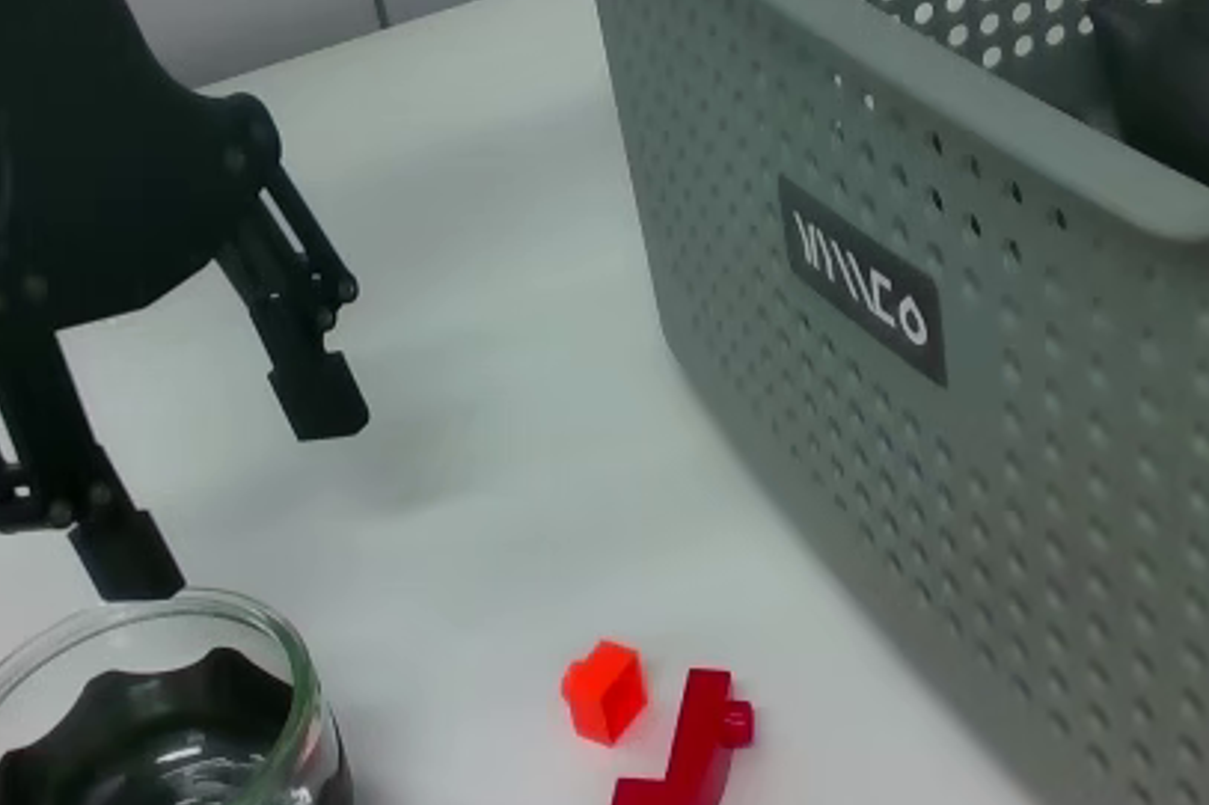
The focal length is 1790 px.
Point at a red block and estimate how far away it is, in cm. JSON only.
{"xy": [604, 687], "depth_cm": 38.1}
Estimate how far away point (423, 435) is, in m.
0.491
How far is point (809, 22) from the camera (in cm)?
29.2
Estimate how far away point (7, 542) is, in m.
0.492
